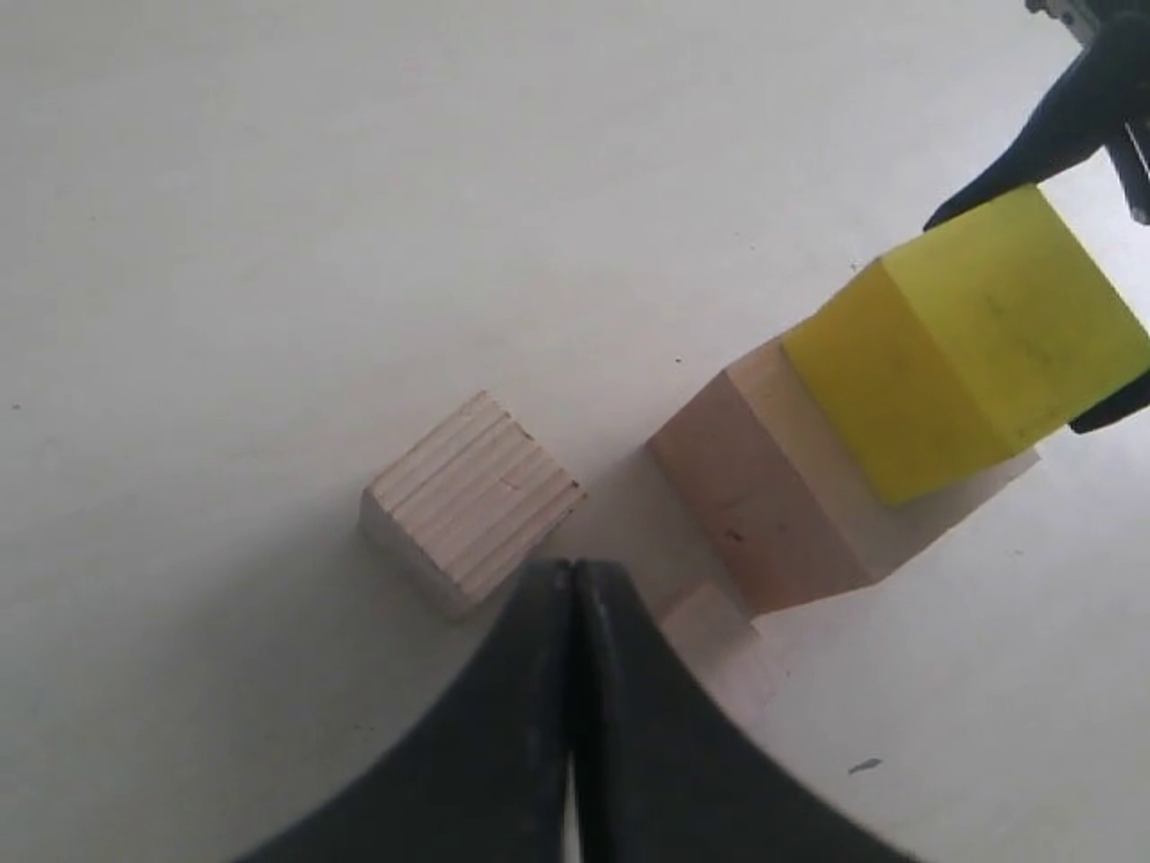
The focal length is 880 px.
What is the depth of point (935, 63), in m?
0.464
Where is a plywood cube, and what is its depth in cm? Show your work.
Location: (473, 498)
Edges: (405, 565), (530, 436)
Size in the image = sqrt((530 - 405)^2 + (565 - 436)^2) = 180 px
Real size: about 5.7 cm
Depth = focal length * real size / size in the image = 880 * 5.7 / 180 = 27.9 cm
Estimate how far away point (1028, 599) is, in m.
0.362
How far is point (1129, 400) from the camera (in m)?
0.235
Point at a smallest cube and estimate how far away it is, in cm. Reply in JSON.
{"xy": [710, 621], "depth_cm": 28.6}
